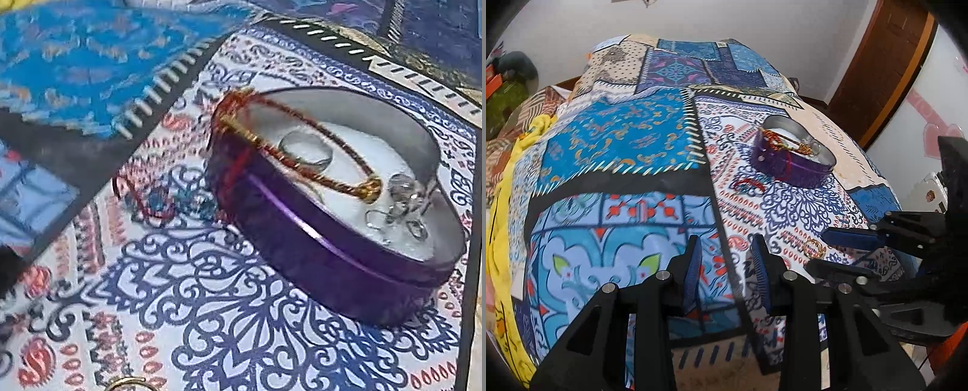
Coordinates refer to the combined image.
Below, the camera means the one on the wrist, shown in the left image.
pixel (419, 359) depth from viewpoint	142 millimeters.
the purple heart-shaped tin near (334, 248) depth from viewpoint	140 millimeters.
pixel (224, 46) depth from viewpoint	267 millimeters.
